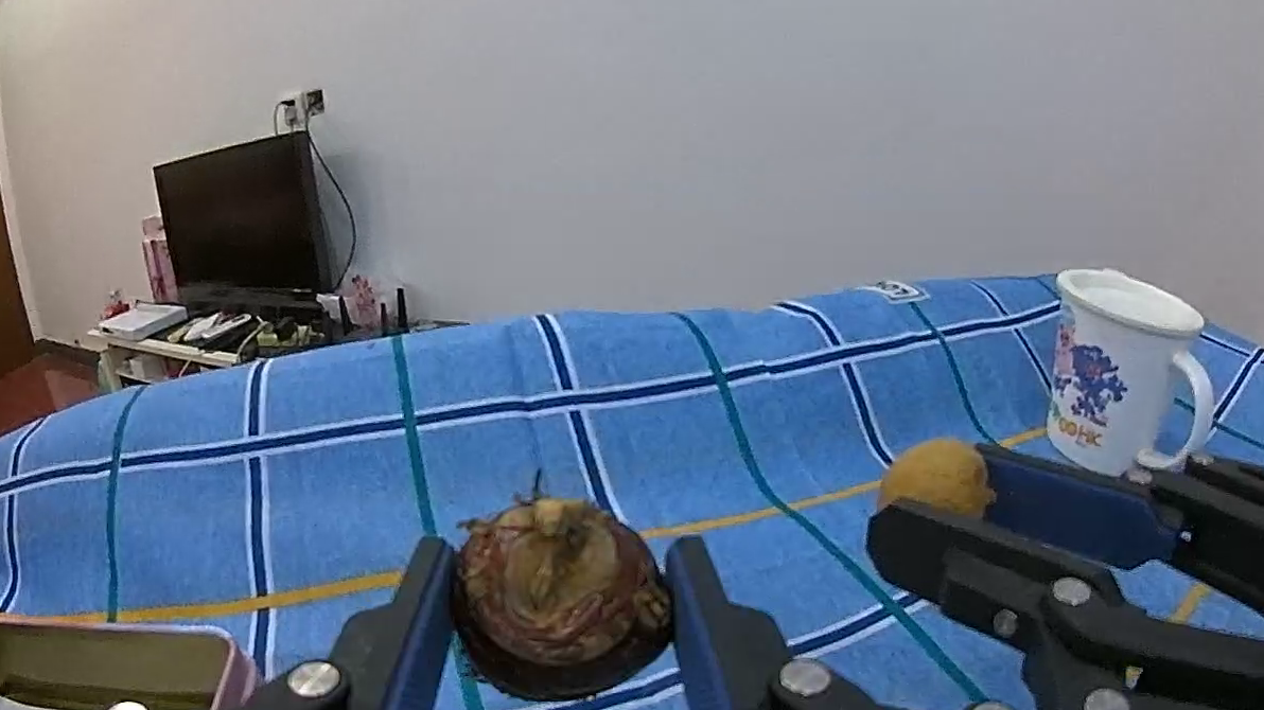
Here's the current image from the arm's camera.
In the image, the dark brown round fruit at (558, 602) is, relative to the white printed mug, on the left.
The vertical direction in the picture that takes the white printed mug to the dark brown round fruit at (558, 602) is down.
the dark brown round fruit at (558, 602) is the destination; in depth from the camera, the white printed mug goes closer
